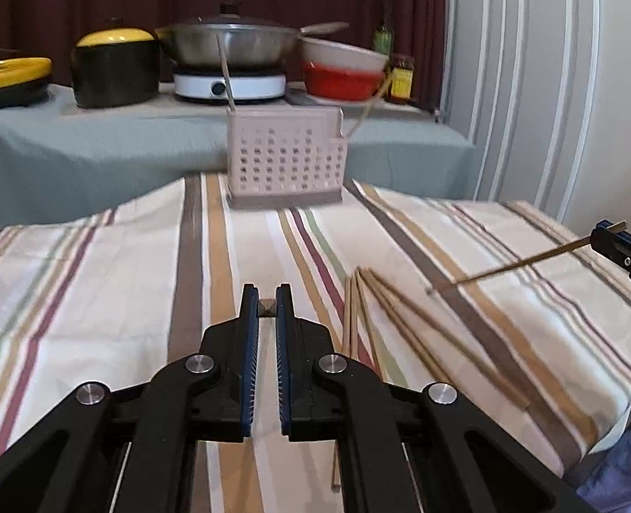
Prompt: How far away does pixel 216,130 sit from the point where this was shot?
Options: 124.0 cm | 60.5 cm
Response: 60.5 cm

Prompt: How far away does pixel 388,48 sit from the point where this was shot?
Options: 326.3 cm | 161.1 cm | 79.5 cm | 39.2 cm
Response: 79.5 cm

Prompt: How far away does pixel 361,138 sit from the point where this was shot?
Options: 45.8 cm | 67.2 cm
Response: 67.2 cm

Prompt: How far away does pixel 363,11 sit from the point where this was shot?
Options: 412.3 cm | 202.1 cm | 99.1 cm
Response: 99.1 cm

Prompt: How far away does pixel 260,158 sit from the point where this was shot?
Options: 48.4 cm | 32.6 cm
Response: 48.4 cm

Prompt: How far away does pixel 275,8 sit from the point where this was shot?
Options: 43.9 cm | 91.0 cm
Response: 91.0 cm

